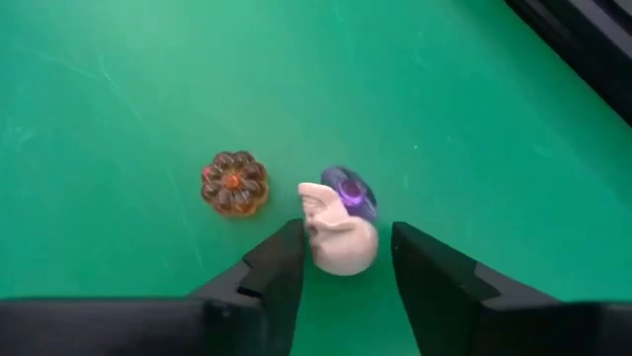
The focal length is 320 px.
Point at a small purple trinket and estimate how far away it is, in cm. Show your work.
Pixel: (339, 177)
Opposite edges: (328, 167), (376, 218)
Apparent size = √((376 − 328)² + (218 − 167)²) = 70 px
Physical size ≈ 2.5 cm
Depth = focal length × physical size ÷ apparent size = 320 × 2.5 ÷ 70 = 11.4 cm
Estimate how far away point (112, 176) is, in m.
0.12
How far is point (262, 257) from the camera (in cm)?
7.6
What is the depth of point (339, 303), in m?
0.11
